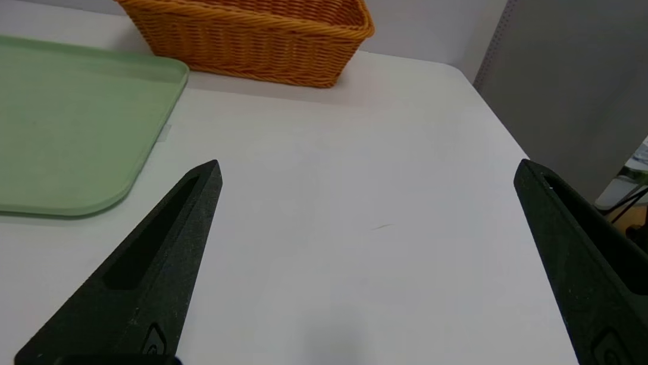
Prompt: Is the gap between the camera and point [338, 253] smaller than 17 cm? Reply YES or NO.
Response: NO

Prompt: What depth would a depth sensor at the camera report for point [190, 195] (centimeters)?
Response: 10 cm

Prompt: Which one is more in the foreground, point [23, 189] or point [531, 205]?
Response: point [531, 205]

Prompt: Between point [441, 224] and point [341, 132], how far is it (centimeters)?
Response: 15 cm

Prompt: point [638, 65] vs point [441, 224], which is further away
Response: point [638, 65]

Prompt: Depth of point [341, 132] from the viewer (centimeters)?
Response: 42 cm

